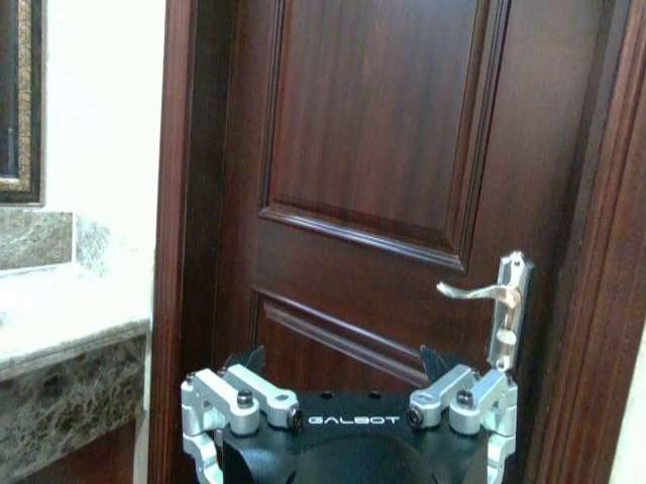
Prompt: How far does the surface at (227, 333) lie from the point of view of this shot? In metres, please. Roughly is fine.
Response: That's 0.80m.

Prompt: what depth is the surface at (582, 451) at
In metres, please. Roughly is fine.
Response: 0.39m or so.

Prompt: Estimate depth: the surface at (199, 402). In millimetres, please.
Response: The surface at (199, 402) sits about 140mm away.

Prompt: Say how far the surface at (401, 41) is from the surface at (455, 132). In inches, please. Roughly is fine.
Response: Looks like 6in.

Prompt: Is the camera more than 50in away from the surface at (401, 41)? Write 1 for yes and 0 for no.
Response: 0

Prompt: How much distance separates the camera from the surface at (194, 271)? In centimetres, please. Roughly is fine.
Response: The depth is 76cm.

